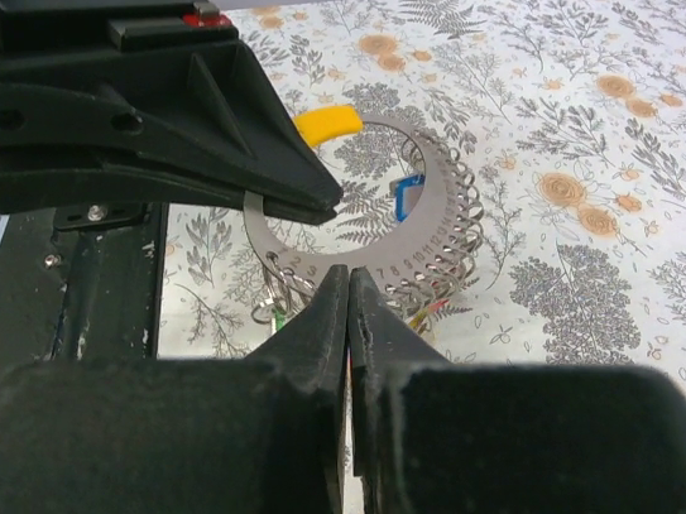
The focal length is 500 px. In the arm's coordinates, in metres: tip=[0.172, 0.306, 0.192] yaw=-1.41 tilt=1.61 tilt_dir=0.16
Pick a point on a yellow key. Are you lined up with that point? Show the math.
Yellow key: at (324, 124)
Spot straight below the gripper: (355, 463)
Offset right in the picture ≈ -0.013 m
Offset up in the picture ≈ 0.099 m
Picture right, in the arm's axes = (cos(yaw), sin(yaw)) = (cos(-1.41), sin(-1.41)) = (0.160, -0.987)
Picture up, in the arm's axes = (-sin(yaw), cos(yaw)) = (0.987, 0.160)
Move = offset right × picture right + offset up × picture up = -0.013 × (0.160, -0.987) + 0.099 × (0.987, 0.160) = (0.096, 0.029) m
Target = tip + move = (0.172, 0.306) + (0.096, 0.029) = (0.268, 0.335) m
Distance to move = √(0.096² + 0.029²) = 0.100 m
Lined up (within 0.02 m)? 0.100 ≥ 0.02, so no
